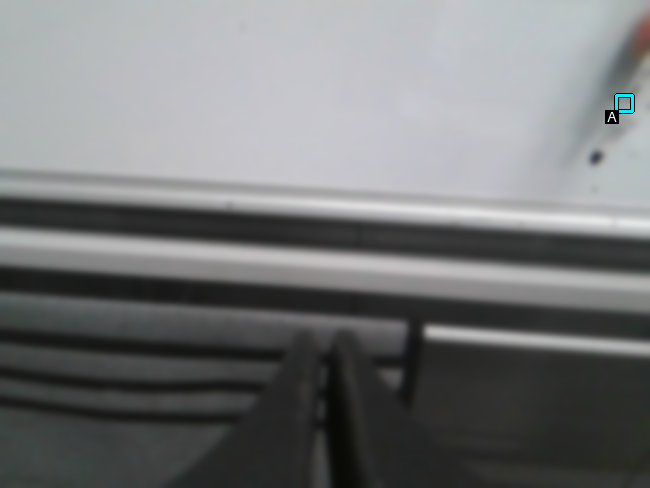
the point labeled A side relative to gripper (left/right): right
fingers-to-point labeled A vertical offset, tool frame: up by 4.2 cm
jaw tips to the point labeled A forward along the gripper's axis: 14.1 cm
